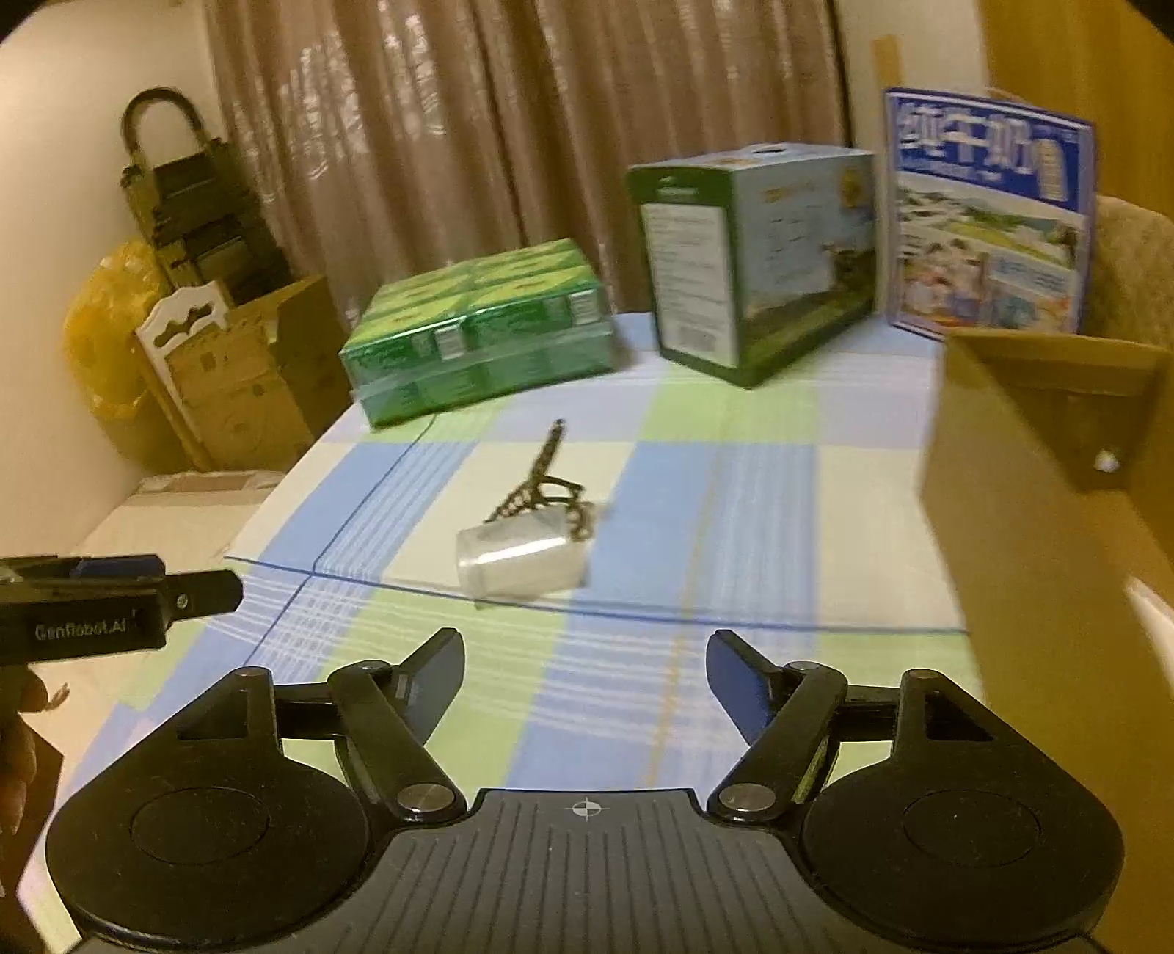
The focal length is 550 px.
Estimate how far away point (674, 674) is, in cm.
27.8
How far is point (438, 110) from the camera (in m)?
1.184
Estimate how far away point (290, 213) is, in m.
1.476
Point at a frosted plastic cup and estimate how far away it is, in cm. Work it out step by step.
Position in the image: (527, 555)
Edge pixels: (458, 572), (582, 541)
Apparent size = sqrt((582 - 458)^2 + (572 - 541)^2) = 128 px
Actual size ≈ 8.1 cm
Depth = focal length * actual size / apparent size = 550 * 8.1 / 128 = 34.8 cm
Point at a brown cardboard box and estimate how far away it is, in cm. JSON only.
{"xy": [1045, 538], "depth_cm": 16.3}
